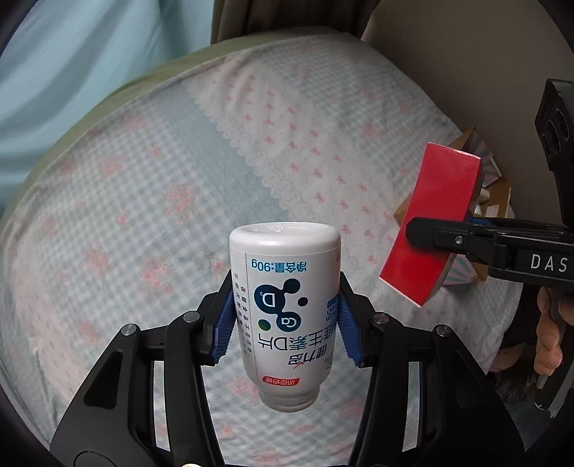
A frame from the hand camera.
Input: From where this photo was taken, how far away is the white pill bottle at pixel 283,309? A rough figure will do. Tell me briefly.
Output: Looks like 9 centimetres.
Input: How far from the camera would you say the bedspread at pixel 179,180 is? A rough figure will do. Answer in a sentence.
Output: Its depth is about 30 centimetres.
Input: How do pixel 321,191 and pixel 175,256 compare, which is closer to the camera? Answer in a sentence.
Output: The closer one is pixel 175,256.
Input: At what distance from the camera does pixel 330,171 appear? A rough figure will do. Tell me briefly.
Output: Around 34 centimetres.
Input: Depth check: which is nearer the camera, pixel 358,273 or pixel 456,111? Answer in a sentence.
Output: Pixel 358,273 is closest.
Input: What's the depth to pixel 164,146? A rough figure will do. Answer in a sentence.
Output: I'd say 31 centimetres.
